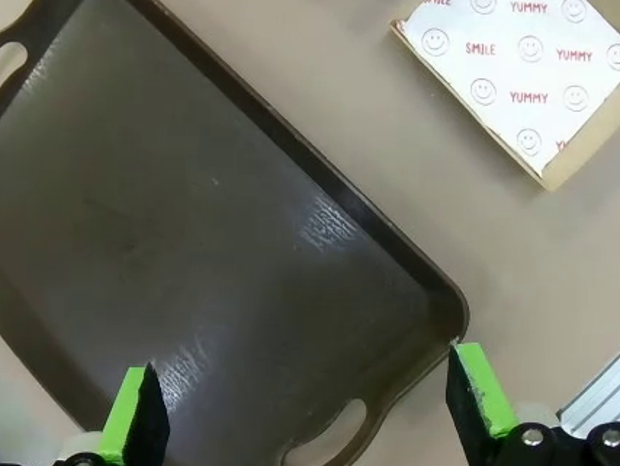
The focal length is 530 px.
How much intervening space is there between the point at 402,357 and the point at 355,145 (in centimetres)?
14.5

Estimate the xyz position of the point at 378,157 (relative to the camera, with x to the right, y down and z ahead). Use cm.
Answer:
(4.5, -4.9, 33.9)

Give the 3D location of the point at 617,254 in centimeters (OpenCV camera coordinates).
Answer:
(21.2, 1.8, 32.0)

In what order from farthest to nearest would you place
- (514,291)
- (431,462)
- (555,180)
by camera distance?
(431,462), (514,291), (555,180)

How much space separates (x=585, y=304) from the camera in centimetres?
32.8

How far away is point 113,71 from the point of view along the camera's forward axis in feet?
1.170

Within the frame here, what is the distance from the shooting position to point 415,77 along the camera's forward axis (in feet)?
1.074

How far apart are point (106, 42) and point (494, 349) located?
356 mm

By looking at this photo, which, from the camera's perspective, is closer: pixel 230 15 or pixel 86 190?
pixel 230 15

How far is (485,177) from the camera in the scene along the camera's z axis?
329mm

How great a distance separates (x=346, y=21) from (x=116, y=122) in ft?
0.589

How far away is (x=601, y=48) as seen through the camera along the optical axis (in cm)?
30.4

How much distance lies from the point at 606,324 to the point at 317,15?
29.4 cm

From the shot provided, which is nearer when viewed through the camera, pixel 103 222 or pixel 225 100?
pixel 225 100

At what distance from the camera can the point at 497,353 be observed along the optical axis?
1.123ft

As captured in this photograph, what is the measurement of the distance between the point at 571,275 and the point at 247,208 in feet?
0.740

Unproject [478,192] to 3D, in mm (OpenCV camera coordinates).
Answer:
(110, -26, 331)

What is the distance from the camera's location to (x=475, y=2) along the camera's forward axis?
0.312 metres

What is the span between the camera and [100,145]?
366mm

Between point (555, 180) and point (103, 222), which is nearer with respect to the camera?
point (555, 180)

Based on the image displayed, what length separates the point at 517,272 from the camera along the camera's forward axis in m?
0.333

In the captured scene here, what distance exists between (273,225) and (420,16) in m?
0.170

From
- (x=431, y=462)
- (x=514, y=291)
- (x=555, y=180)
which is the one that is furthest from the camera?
(x=431, y=462)
